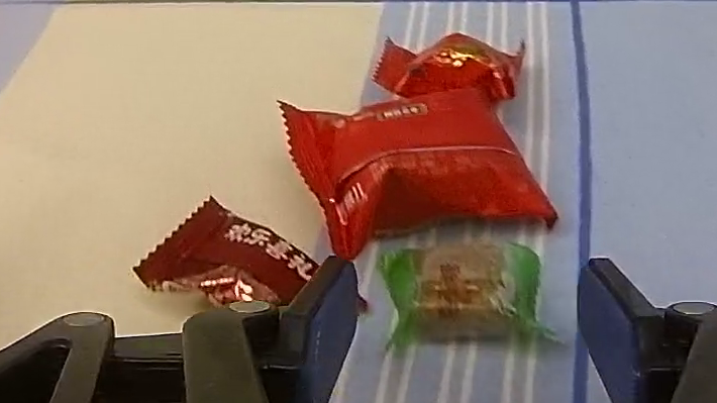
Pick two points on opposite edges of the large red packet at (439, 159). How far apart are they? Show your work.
True span ≈ 5.6 cm
Opposite edges: (305, 182), (515, 147)
Span in the image = √((515 - 305)² + (182 - 147)²) = 213 px
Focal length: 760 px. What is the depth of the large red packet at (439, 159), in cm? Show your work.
Distance from the camera = focal length × true span / span in the image = 760 × 5.6 / 213 = 20.0 cm
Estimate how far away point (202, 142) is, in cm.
23.3
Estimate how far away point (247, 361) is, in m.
0.080
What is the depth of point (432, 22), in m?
0.277
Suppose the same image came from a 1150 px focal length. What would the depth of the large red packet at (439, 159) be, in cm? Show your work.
Distance from the camera = focal length × true span / span in the image = 1150 × 5.6 / 213 = 30.2 cm
